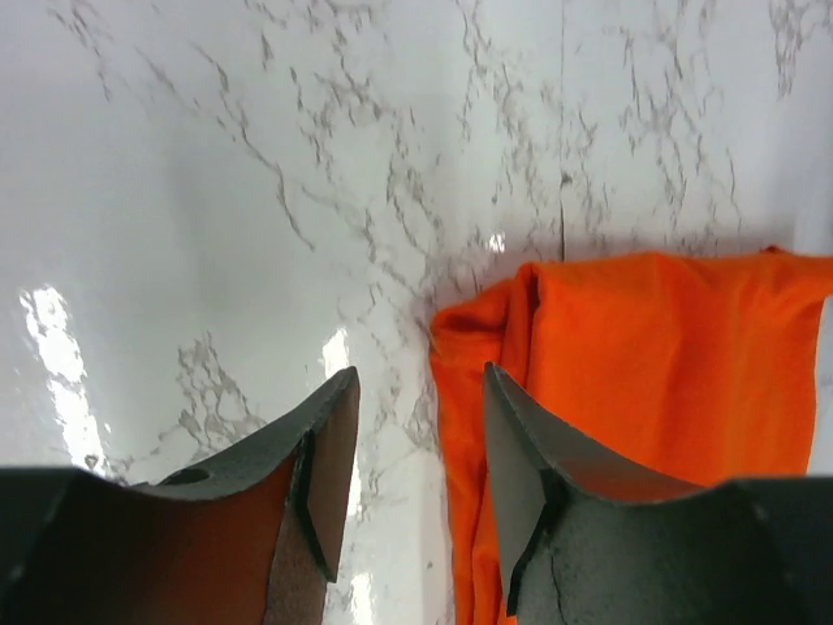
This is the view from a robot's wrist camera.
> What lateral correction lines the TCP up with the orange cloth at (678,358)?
I'd say 120mm to the right.
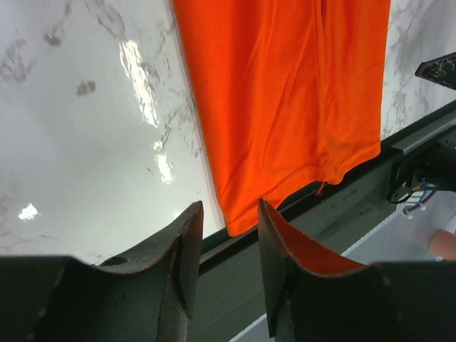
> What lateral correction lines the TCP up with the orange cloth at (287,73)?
I'd say 45mm to the right.
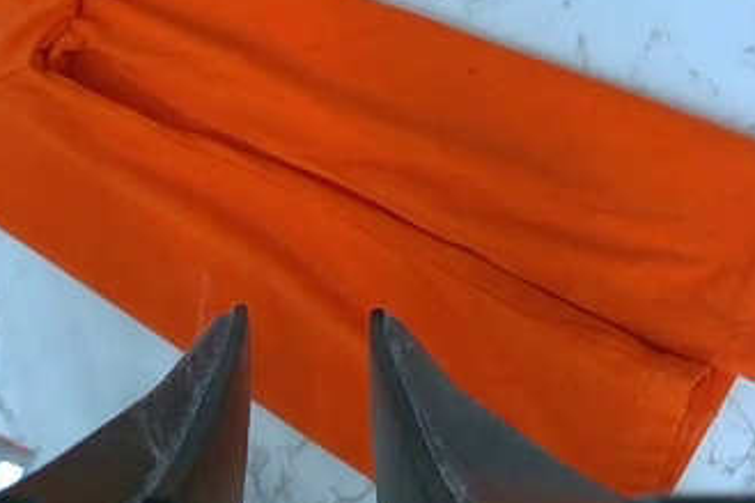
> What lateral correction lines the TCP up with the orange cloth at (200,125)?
I'd say 58mm to the left.
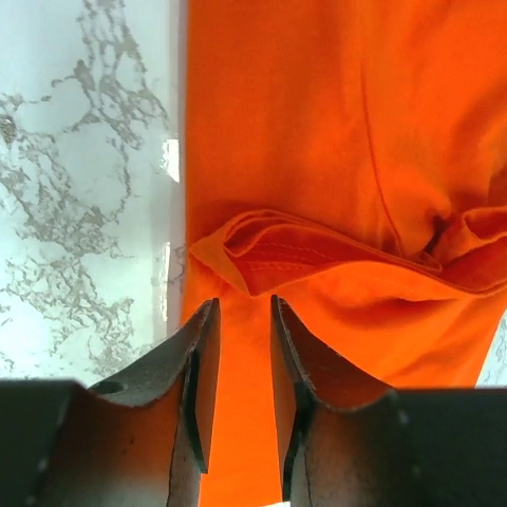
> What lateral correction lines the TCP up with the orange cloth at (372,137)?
I'd say 57mm to the right.
